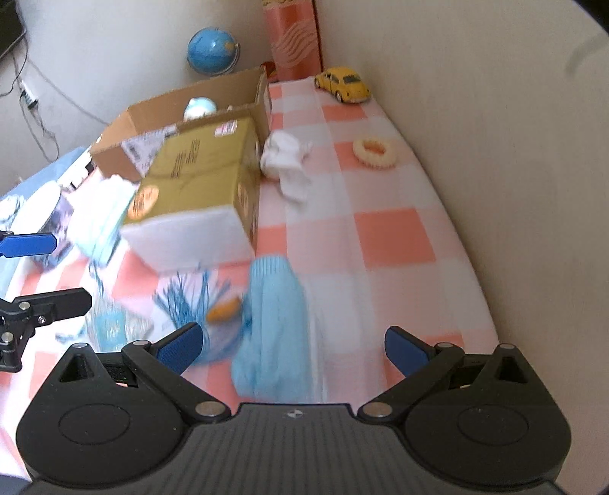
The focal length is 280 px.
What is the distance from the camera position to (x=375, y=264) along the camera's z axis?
198 mm

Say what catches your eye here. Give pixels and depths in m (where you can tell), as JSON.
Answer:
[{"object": "blue tassel", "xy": [182, 312], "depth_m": 0.199}, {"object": "open cardboard box", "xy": [152, 114], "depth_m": 0.359}, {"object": "small blue-and-white plush", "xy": [200, 107], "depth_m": 0.321}, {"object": "yellow toy car", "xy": [343, 83], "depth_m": 0.344}, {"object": "gold tissue pack", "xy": [198, 168], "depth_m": 0.200}, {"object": "foam ring", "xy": [373, 151]}]

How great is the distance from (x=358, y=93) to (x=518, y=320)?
0.348m

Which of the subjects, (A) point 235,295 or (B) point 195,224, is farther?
(A) point 235,295

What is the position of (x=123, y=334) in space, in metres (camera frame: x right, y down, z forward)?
(-0.129, 0.055, 0.176)

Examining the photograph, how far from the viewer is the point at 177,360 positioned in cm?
10.2

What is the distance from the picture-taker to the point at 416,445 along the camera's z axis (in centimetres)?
4.2

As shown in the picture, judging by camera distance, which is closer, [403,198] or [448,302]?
[448,302]

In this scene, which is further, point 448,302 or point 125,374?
point 448,302

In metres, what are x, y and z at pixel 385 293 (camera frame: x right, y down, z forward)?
(0.059, 0.022, 0.184)

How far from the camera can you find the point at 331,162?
0.903 feet

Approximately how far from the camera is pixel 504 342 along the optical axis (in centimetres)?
15.3

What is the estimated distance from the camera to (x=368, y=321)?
0.572 feet

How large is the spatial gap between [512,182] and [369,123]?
8.94 inches

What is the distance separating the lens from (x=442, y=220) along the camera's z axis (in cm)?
21.5

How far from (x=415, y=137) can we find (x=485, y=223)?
0.143 m

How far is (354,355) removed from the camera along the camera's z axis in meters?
0.163

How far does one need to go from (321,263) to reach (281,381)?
0.094m
